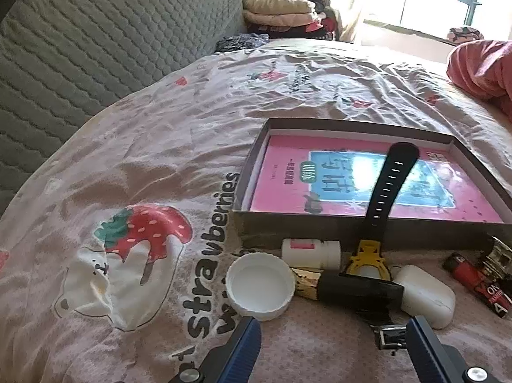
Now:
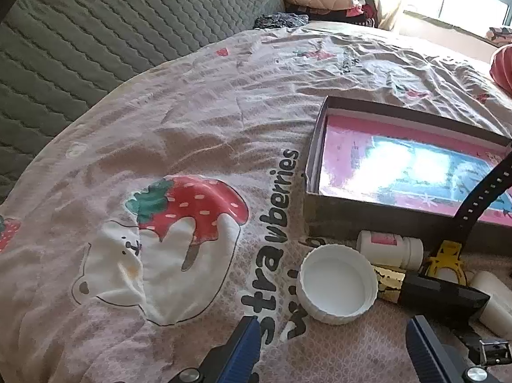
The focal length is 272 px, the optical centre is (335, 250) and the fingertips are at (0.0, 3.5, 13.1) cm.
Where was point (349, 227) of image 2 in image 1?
[275, 236]
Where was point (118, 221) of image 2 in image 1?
[89, 247]
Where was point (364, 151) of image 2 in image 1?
[299, 166]
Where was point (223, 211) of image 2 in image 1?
[170, 232]
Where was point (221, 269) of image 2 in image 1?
[167, 280]
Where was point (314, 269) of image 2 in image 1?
[241, 275]
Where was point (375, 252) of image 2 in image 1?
[295, 256]
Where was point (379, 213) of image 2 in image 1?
[301, 222]
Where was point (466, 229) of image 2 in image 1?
[380, 227]
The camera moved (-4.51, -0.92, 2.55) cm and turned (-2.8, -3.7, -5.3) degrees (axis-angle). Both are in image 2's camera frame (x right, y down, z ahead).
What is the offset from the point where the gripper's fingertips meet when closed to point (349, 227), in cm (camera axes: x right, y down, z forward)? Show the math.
Match in image 1: (275, 236)
Lens distortion: small
With the camera's turn undone = (275, 236) rotated by (2.8, 3.7, 5.3) degrees = (295, 218)
Disparity in x = 295 - 349 = -54 px
Pixels from centre = 295 - 335 = -40 px
Depth = (focal length × move right - pixels from centre × move ahead) / disparity = (272 × (-4.51) - (-40) × 2.55) / (-54) = (-1226.72 - (-102)) / (-54) = -1124.72 / (-54) = 20.8 cm
Right of the camera = (x - centre x) × depth / focal length = (349 - 335) × 20.8 / 272 = 1.1 cm
Down from the camera = (y - centre y) × depth / focal length = (227 - 250) × 20.8 / 272 = -1.8 cm
Offset = (right, down, depth) - fingertips = (1.1, -1.8, 20.8) - (0.0, 3.5, 13.1) = (1.1, -5.3, 7.7) cm
Is that point where the fingertips would close? no
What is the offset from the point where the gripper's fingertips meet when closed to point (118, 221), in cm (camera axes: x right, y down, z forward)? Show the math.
Match in image 1: (89, 247)
Lens distortion: too large to triangulate
Estimated depth ≈ 16.5 cm
Right of the camera ≈ -17.3 cm
Down from the camera ≈ -2.4 cm
Offset = (right, down, depth) - fingertips = (-17.3, -2.4, 16.5) - (0.0, 3.5, 13.1) = (-17.3, -5.9, 3.4) cm
Is that point where the fingertips would close? no
